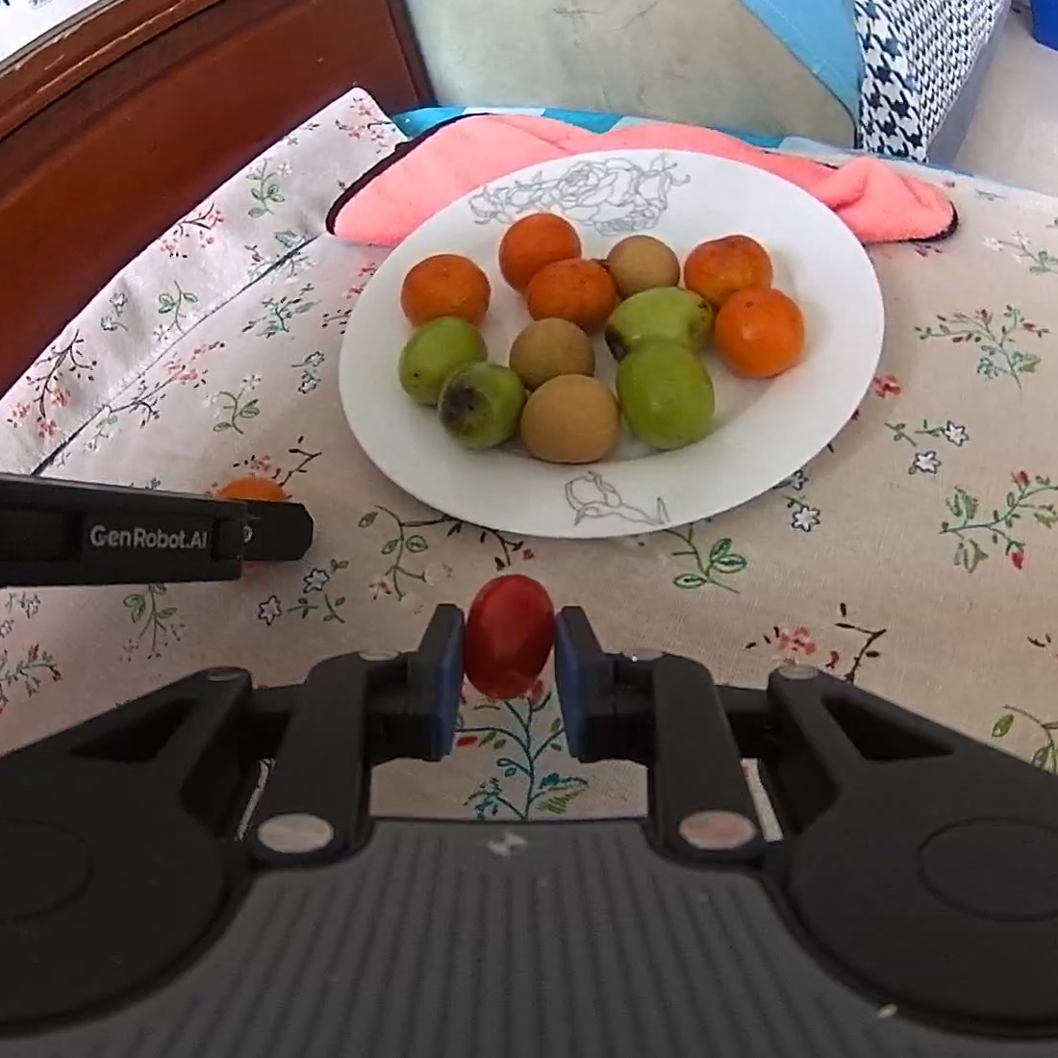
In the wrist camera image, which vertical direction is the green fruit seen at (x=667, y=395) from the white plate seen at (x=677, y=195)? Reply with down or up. Down.
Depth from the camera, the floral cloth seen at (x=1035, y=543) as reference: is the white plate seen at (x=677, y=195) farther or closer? Farther.
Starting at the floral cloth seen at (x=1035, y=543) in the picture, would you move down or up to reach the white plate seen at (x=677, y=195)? Up.
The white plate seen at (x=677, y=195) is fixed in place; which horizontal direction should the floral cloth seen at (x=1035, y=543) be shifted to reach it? Left.
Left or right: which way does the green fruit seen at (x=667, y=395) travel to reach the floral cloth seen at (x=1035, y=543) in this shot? Right.
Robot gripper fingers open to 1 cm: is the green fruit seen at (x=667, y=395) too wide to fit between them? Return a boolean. True
